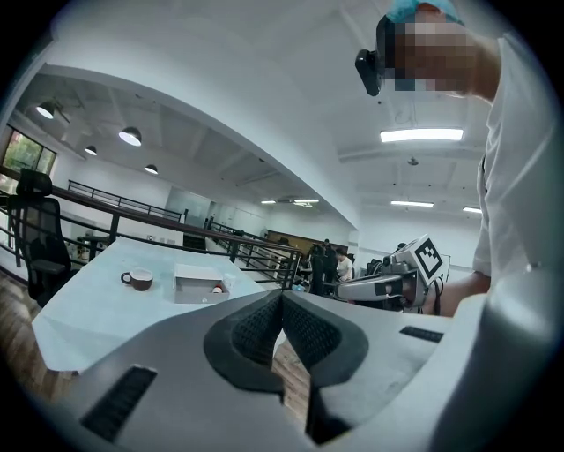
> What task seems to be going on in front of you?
Someone seems to be using hand-held grippers to demonstrate handling items on a table.
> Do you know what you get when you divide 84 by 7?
It's 12
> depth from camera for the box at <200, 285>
0.60 meters
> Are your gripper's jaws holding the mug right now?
No, the mug is standing on the table away from the jaws.
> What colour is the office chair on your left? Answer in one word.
Black
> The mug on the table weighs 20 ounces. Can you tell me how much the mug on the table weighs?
The mug on the table weighs 20 ounces.
